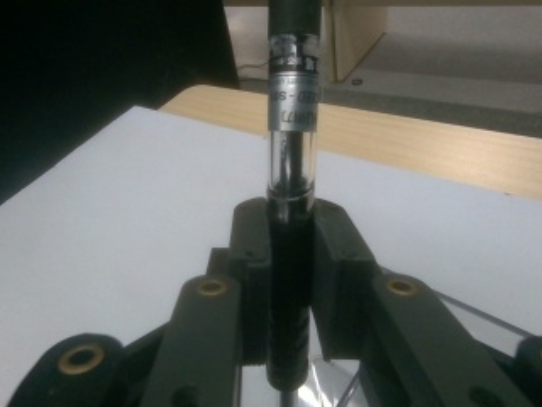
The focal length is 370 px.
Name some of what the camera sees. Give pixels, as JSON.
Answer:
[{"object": "pen", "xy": [290, 170]}]

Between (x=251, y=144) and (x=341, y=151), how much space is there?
0.276ft

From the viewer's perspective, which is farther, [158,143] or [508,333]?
[158,143]

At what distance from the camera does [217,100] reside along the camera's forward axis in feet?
1.502

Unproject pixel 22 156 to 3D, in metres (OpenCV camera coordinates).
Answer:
(-0.284, -0.053, 0.404)

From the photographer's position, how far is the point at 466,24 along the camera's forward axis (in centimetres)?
188.8

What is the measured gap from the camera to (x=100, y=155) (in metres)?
0.377

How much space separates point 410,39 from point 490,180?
185.9cm

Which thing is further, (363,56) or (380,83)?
(363,56)

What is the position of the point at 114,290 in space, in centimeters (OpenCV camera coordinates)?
(-10.9, 6.1, 25.0)

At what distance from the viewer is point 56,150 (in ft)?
1.425

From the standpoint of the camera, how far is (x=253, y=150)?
340mm

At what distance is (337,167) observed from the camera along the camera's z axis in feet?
0.999

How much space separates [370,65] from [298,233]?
1.872 meters

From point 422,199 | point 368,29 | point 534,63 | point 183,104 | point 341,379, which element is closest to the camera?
point 341,379

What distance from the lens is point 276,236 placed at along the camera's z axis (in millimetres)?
92

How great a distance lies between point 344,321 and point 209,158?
0.281 metres

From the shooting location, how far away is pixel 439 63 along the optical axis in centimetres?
168.2
